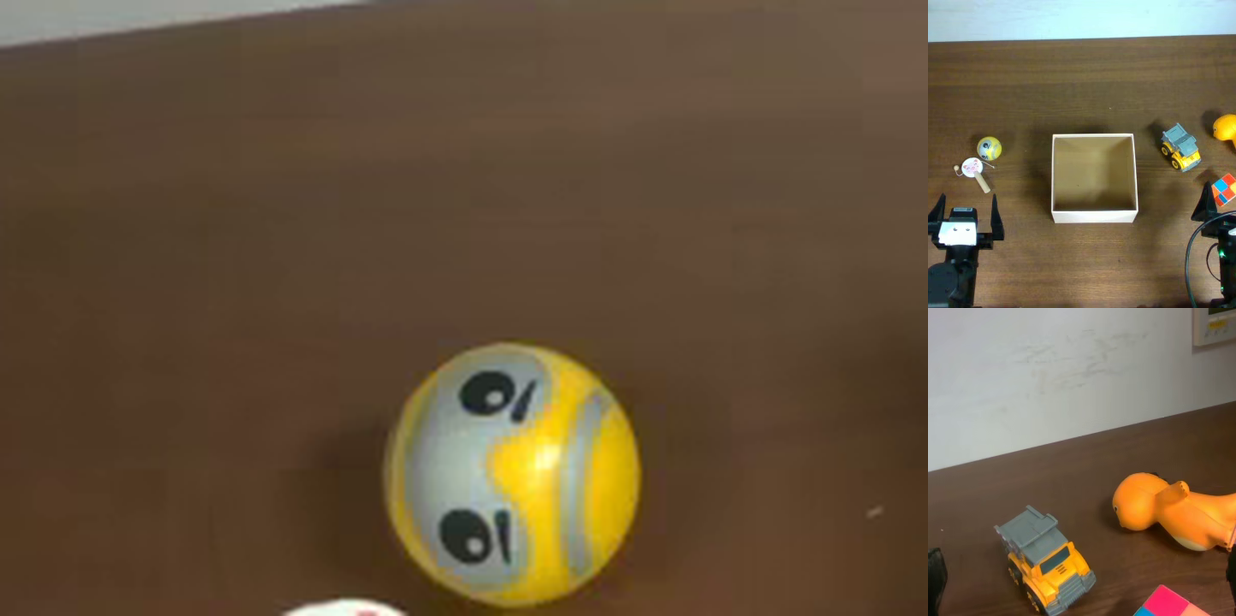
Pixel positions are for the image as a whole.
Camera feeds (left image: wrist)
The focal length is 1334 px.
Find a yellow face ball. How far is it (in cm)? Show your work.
Pixel: (513, 474)
Edges: (513, 345), (513, 605)
Span in the image = 605 − 345 = 260 px
Actual span ≈ 5.6 cm
Distance = focal length × actual span / span in the image = 1334 × 5.6 / 260 = 28.7 cm
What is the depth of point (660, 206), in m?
0.454
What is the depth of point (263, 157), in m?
0.520
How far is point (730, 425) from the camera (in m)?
0.355
